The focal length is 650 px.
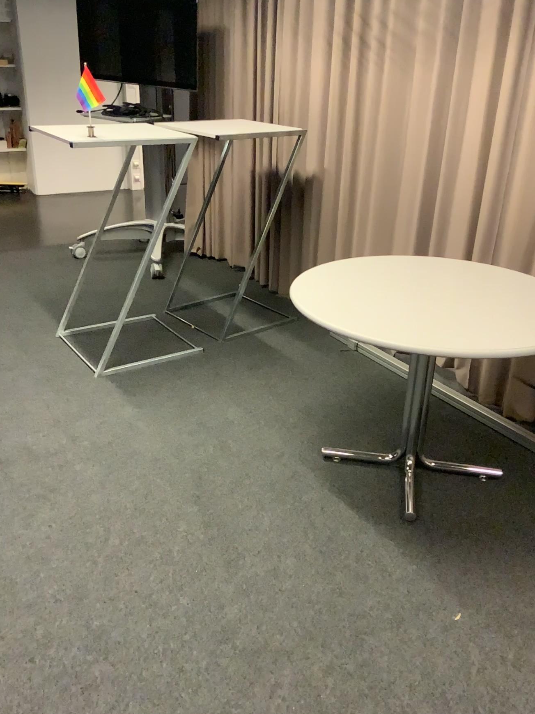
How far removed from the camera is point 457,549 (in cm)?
214

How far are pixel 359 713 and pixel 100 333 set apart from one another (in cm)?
253

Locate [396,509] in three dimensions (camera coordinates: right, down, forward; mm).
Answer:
(461, 548, 2340)

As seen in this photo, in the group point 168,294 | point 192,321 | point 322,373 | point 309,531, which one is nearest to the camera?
point 309,531

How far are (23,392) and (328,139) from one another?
209 cm

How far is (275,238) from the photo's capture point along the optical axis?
4.29 m

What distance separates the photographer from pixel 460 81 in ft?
9.14

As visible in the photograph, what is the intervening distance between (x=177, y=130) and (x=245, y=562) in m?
2.20

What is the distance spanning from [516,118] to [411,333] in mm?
1252

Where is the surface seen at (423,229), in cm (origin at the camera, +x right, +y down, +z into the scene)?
(77, -63, 319)

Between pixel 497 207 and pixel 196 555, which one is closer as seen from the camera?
pixel 196 555

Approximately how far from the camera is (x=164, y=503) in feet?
7.63

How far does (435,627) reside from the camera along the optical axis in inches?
72.5

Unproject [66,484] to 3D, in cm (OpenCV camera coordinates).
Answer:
(-74, 47, 241)

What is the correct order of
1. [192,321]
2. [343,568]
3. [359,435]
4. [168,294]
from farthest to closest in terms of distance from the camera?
[168,294]
[192,321]
[359,435]
[343,568]

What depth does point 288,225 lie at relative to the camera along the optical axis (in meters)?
4.16

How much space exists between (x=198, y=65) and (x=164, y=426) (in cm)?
268

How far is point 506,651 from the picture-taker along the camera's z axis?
1.77 m

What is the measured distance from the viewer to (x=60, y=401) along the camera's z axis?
2.98 m

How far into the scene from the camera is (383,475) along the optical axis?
8.30 ft

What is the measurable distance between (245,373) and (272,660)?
1725 mm

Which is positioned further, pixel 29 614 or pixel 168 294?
pixel 168 294
